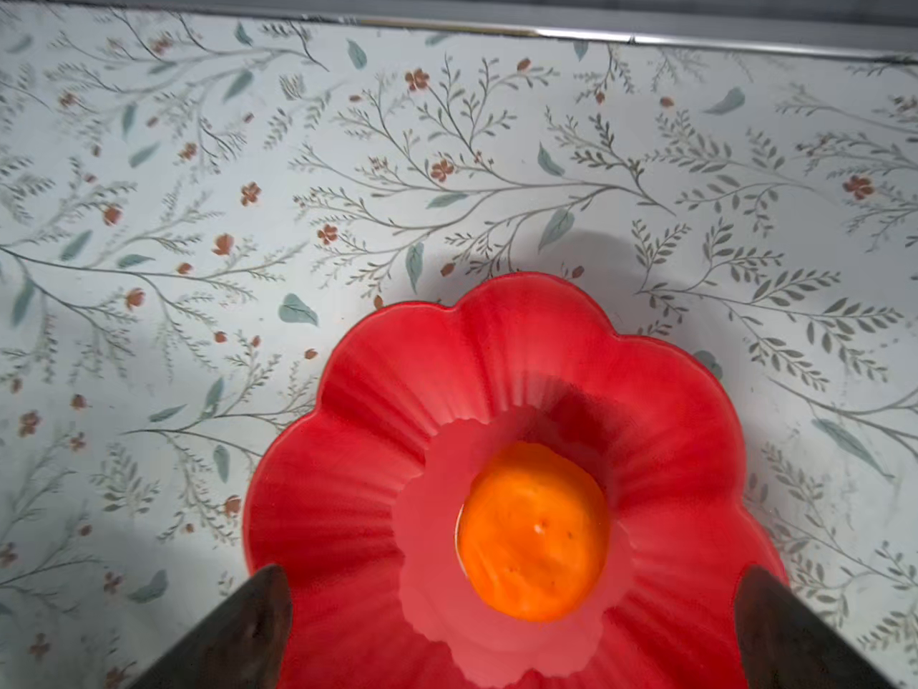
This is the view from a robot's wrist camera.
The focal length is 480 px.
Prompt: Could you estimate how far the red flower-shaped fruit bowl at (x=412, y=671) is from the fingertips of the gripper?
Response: about 8.1 inches

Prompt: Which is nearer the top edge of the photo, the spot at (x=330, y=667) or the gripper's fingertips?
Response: the gripper's fingertips

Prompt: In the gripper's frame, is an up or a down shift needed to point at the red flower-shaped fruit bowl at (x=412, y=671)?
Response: down

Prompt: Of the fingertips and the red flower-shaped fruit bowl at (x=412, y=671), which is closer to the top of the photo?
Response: the fingertips

